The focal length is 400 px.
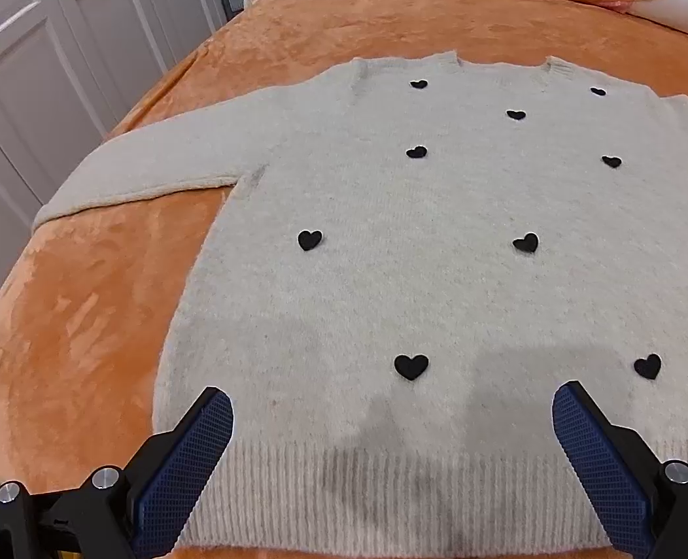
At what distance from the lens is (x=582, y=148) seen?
32.2cm

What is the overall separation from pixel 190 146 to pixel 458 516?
0.437 m

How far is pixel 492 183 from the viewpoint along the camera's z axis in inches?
12.26

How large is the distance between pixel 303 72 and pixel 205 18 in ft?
4.447

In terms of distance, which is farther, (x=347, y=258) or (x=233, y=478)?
(x=347, y=258)

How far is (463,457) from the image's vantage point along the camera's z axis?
0.194m

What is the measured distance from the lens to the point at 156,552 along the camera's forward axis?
0.215ft

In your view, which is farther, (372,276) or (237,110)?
(237,110)

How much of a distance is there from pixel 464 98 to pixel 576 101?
0.133 metres

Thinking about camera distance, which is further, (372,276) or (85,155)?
(85,155)

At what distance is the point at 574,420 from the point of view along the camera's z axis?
0.090 meters

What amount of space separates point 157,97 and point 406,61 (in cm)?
38.2

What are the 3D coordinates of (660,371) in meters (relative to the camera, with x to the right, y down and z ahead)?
(0.200, 0.061, 0.195)

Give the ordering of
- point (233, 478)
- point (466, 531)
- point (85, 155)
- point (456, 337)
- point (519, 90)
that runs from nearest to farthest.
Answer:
1. point (466, 531)
2. point (233, 478)
3. point (456, 337)
4. point (519, 90)
5. point (85, 155)

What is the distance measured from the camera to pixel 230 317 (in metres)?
0.275

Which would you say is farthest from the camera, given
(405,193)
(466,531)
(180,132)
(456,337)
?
(180,132)

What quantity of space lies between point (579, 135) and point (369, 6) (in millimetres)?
546

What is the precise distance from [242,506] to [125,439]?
0.101 m

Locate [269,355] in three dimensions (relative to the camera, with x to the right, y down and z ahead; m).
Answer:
(-0.049, 0.048, 0.253)

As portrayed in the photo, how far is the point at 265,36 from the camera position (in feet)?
2.054

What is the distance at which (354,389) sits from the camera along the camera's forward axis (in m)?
0.230

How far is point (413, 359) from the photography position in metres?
0.232

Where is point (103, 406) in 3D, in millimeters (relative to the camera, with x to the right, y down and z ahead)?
(-181, 92, 250)
